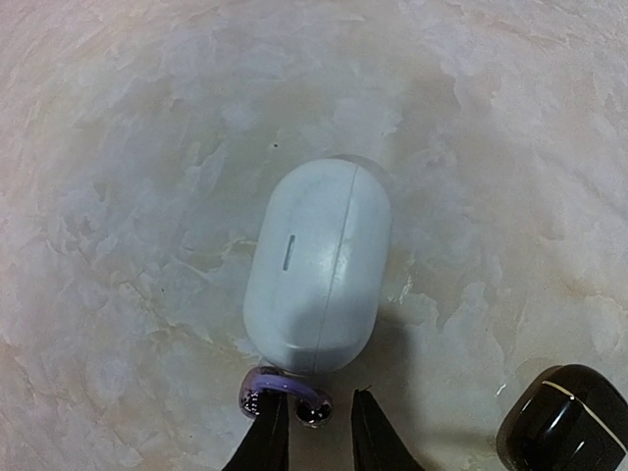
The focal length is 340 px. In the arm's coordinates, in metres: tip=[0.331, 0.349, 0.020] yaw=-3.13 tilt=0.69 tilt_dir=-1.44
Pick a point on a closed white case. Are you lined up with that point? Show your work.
Closed white case: pixel (317, 265)
Going straight down, the gripper lands at: (320, 404)
Gap right in the picture ≈ 0.002 m
Gap up in the picture ≈ 0.041 m
Picture right, in the arm's axes = (cos(yaw), sin(yaw)) = (cos(-3.13), sin(-3.13)) = (-1.000, -0.012)
Picture up, in the arm's axes = (-sin(yaw), cos(yaw)) = (0.012, -1.000)
Move = gap right * picture right + gap up * picture up = 0.002 * (-1.000, -0.012) + 0.041 * (0.012, -1.000) = (-0.002, -0.041) m
Goal = tip + move = (0.331, 0.349) + (-0.002, -0.041) = (0.329, 0.308) m
Distance to move = sqrt((-0.002)^2 + (-0.041)^2) = 0.041 m
Lined up (within 0.02 m)? 0.041 >= 0.02, so no
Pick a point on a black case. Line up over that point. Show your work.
Black case: pixel (564, 417)
Going straight down, the gripper lands at: (320, 404)
Gap right in the picture ≈ 0.079 m
Gap up in the picture ≈ -0.012 m
Picture right, in the arm's axes = (cos(yaw), sin(yaw)) = (cos(-3.13), sin(-3.13)) = (-1.000, -0.012)
Picture up, in the arm's axes = (-sin(yaw), cos(yaw)) = (0.012, -1.000)
Move = gap right * picture right + gap up * picture up = 0.079 * (-1.000, -0.012) + (-0.012) * (0.012, -1.000) = (-0.079, 0.011) m
Goal = tip + move = (0.331, 0.349) + (-0.079, 0.011) = (0.252, 0.360) m
Distance to move = sqrt((-0.079)^2 + 0.011^2) = 0.080 m
Already lined up (within 0.02 m)? 0.080 >= 0.02, so no
